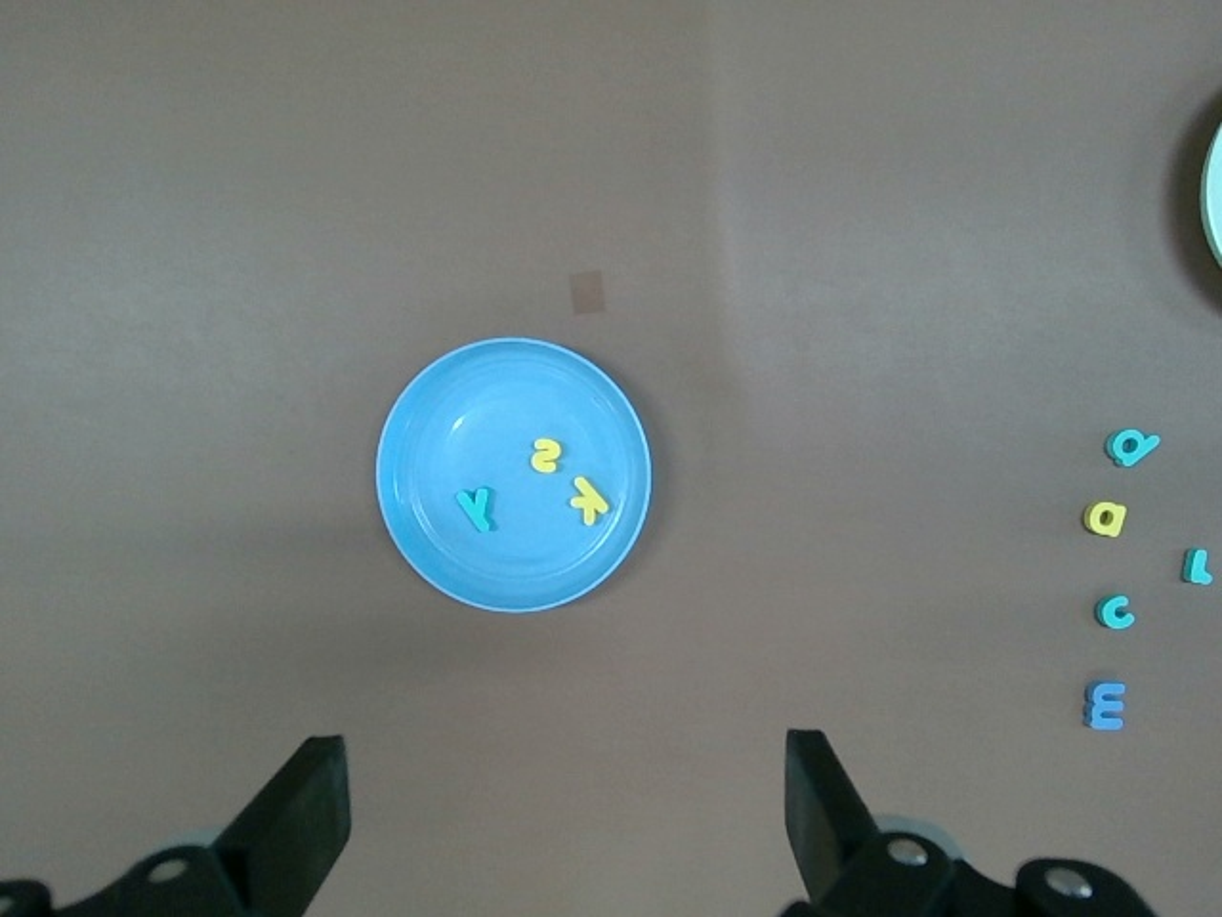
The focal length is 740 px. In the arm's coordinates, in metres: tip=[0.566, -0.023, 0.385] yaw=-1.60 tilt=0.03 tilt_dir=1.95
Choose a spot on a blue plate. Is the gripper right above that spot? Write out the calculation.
Blue plate: pixel (424, 430)
Where the gripper would land: (618, 499)
Offset right in the image ~ -0.140 m
Offset up in the image ~ 0.053 m
Image right, in the arm's axes = (cos(yaw), sin(yaw)) = (cos(-1.60), sin(-1.60)) = (-0.029, -1.000)
Image up, in the arm's axes = (-sin(yaw), cos(yaw)) = (1.000, -0.029)
Move = offset right * image right + offset up * image up = -0.140 * (-0.029, -1.000) + 0.053 * (1.000, -0.029) = (0.057, 0.138) m
Target = tip + move = (0.566, -0.023) + (0.057, 0.138) = (0.623, 0.115) m
Distance to move = sqrt(0.057**2 + 0.138**2) = 0.149 m
Lined up (within 0.02 m)? 0.149 >= 0.02, so no
